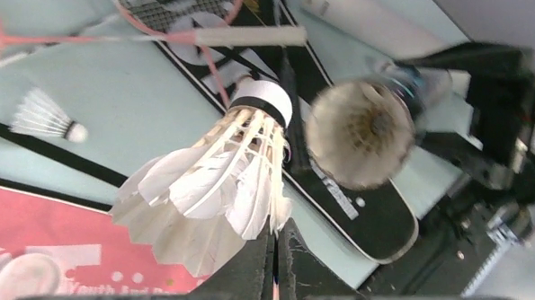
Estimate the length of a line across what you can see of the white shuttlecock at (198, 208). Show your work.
True span ≈ 6.3 cm
Edges: (153, 247), (283, 136)
Span in the image = √((283 - 153)² + (247 - 136)²) = 171 px
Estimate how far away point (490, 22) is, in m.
0.79
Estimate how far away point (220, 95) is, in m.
0.58
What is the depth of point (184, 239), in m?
0.12
